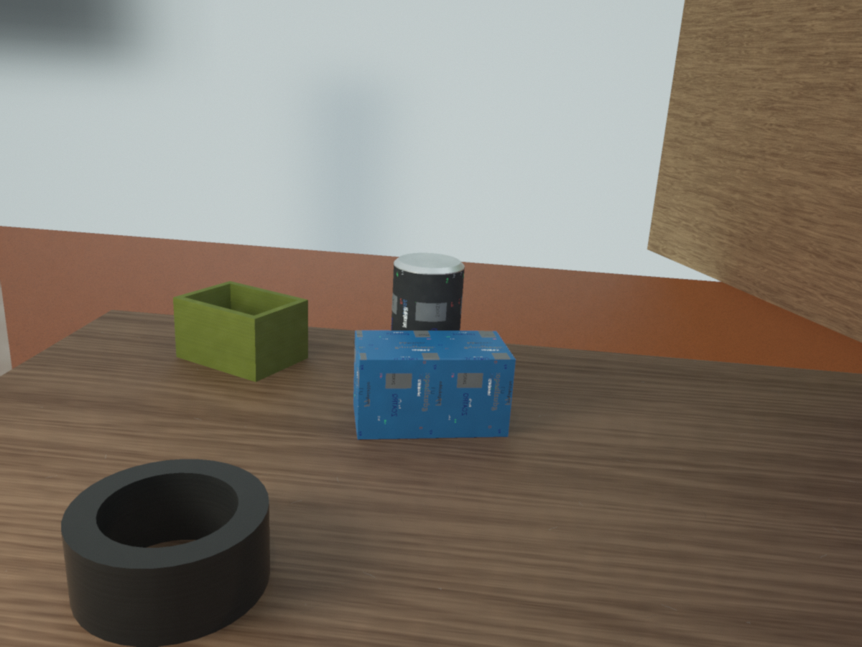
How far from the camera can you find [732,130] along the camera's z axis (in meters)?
4.859

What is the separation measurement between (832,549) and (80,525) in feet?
1.544

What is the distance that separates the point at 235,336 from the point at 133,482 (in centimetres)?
27.6

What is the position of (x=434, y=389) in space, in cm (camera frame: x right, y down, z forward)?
(0.3, 5.3, 60.9)

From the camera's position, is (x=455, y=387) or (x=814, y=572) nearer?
(x=814, y=572)

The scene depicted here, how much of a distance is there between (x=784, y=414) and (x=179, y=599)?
56.9 cm

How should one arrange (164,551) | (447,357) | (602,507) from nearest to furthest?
(164,551) → (602,507) → (447,357)

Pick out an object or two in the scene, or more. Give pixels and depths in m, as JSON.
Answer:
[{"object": "bin", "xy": [239, 332], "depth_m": 0.706}, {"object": "box", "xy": [432, 384], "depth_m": 0.607}]

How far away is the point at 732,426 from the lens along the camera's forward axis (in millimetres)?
678

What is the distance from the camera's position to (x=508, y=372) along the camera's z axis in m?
0.613

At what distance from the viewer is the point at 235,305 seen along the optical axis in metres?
0.801

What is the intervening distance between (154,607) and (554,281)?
452.4 cm

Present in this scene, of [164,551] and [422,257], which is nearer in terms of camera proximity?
[164,551]

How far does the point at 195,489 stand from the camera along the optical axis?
0.463m

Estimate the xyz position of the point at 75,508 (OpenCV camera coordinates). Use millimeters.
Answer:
(-198, 103, 418)

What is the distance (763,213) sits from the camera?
15.155 ft

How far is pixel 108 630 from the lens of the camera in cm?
38.7

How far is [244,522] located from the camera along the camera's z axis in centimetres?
41.4
